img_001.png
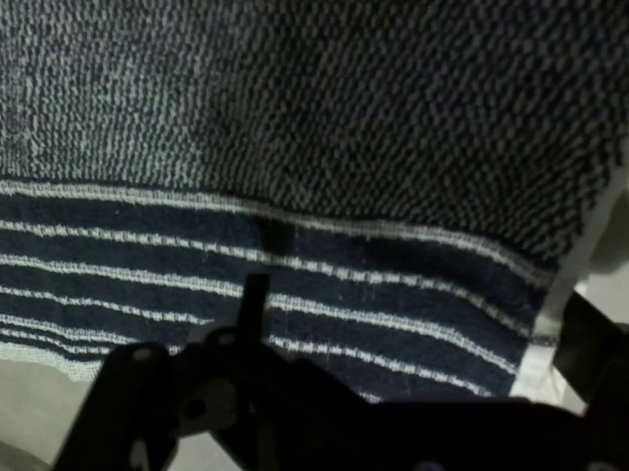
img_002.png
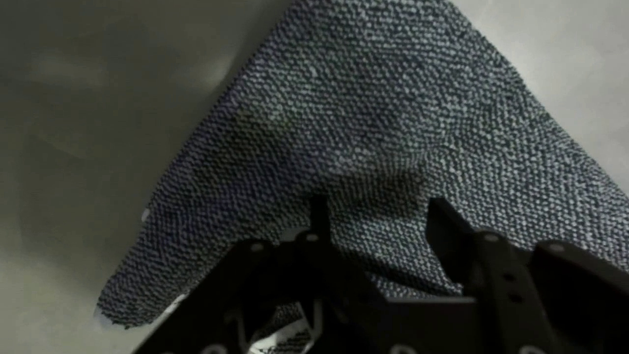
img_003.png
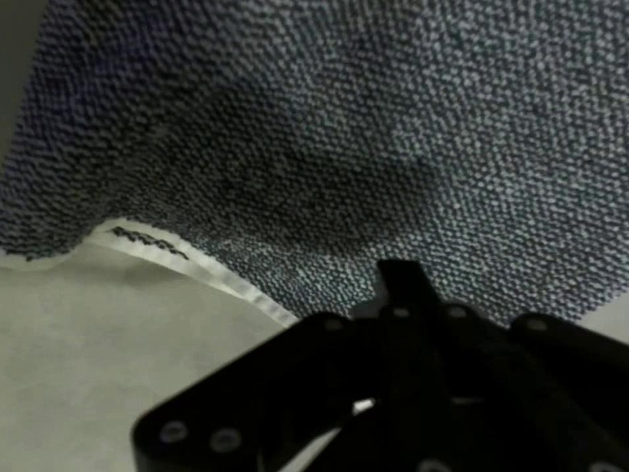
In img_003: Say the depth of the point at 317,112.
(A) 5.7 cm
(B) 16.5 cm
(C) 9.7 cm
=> B
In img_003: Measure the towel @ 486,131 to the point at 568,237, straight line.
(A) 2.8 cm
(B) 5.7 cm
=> B
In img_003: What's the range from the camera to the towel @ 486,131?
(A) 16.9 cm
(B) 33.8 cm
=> A
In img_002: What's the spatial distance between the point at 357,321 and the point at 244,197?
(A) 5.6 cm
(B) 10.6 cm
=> B
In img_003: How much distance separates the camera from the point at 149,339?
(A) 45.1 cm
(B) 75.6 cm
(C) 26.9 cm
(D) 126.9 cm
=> C
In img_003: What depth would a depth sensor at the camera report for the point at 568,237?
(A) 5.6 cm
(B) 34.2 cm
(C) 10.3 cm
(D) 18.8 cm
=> D
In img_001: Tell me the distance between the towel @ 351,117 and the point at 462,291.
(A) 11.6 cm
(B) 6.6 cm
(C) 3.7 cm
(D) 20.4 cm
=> B
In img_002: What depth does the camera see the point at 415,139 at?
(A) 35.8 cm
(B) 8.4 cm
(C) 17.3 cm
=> C
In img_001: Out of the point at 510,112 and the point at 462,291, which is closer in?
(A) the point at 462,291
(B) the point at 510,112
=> B
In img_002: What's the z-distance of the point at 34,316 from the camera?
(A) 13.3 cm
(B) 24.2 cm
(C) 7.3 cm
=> B
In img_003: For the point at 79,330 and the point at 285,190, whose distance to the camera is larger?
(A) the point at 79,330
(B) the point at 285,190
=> A
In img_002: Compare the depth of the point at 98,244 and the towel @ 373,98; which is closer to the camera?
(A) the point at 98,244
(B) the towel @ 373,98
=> B
